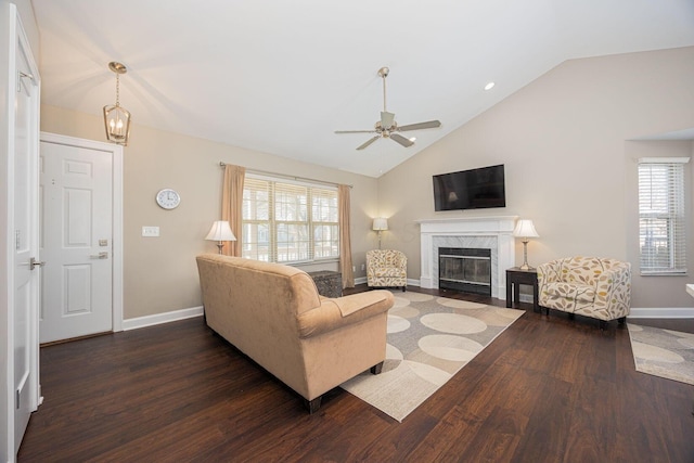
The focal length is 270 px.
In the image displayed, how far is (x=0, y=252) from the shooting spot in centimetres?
128

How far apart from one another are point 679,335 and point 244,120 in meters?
5.94

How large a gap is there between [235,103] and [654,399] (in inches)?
192

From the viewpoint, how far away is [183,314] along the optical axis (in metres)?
3.81

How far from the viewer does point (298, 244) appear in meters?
5.32

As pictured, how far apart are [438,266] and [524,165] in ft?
7.89

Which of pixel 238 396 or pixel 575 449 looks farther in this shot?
pixel 238 396

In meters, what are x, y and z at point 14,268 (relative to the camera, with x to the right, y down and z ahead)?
(-1.70, 0.19, 1.39)

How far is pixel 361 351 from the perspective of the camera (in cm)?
207

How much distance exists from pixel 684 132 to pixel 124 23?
6456 mm

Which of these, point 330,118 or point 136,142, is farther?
point 330,118

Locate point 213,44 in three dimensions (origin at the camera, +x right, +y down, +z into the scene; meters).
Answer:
(-1.32, -1.84, 2.68)

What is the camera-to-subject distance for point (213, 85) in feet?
10.4

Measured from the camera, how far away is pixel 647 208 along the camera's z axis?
12.7 feet

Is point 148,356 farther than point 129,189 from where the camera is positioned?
No

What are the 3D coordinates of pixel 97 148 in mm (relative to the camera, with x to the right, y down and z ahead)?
(-2965, -990, 3223)

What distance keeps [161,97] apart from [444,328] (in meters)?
4.35

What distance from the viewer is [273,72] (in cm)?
315

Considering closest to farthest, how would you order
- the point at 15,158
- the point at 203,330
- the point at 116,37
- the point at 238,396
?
the point at 15,158
the point at 238,396
the point at 116,37
the point at 203,330

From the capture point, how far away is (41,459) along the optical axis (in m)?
1.44

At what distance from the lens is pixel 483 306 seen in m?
4.31

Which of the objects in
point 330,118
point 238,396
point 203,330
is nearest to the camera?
point 238,396

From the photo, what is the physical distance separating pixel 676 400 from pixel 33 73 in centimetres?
490
